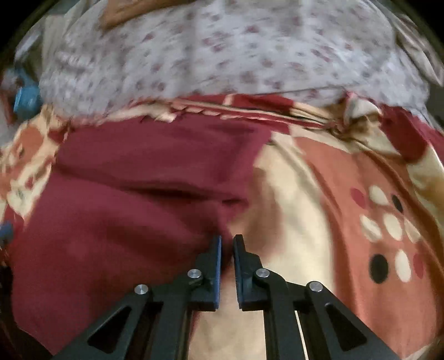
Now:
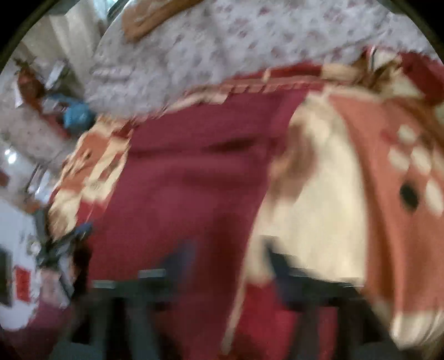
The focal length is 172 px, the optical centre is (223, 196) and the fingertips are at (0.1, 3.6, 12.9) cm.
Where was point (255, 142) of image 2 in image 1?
[204, 188]
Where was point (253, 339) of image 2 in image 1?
out of view
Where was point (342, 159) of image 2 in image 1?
[311, 224]
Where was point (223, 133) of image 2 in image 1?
[167, 165]
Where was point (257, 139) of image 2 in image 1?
[208, 184]
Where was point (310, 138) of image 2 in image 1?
[274, 190]
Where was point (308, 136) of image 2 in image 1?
[272, 188]
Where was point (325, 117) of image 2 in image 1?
[292, 166]
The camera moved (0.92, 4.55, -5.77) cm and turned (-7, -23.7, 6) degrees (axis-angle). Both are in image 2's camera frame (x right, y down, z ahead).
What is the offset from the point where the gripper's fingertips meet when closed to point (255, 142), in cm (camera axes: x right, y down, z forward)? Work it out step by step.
Match in image 1: (204, 188)
Lens distortion: too large to triangulate
Depth by eye ≈ 22.5 cm
Right of the camera ≈ 4.4 cm
Down from the camera ≈ -7.4 cm
Offset = (right, down, depth) - fingertips = (4.4, -7.4, 22.5) - (0.1, 3.6, 12.9) = (4.3, -11.0, 9.6) cm
Would closing now pinch that exact spot? no
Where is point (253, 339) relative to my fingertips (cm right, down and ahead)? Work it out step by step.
Match in image 1: out of view, so can't triangulate
Depth by eye ≈ 13.3 cm
Right of the camera ≈ 3.2 cm
Down from the camera ≈ 15.3 cm
Offset = (right, down, depth) - fingertips = (3.2, 15.3, 13.3) - (0.1, 3.6, 12.9) = (3.1, 11.7, 0.4) cm
Would closing now pinch that exact spot? no
